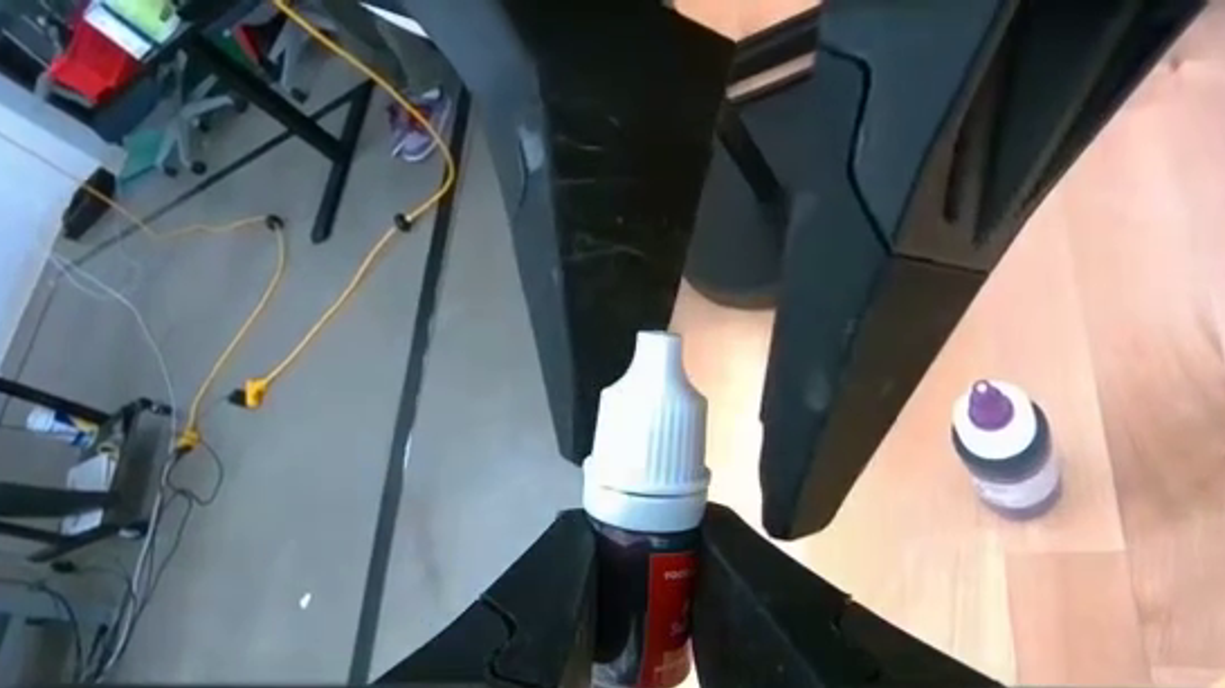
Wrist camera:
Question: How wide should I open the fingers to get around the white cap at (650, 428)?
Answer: 1.6 cm

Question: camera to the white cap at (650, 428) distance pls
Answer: 10.3 cm

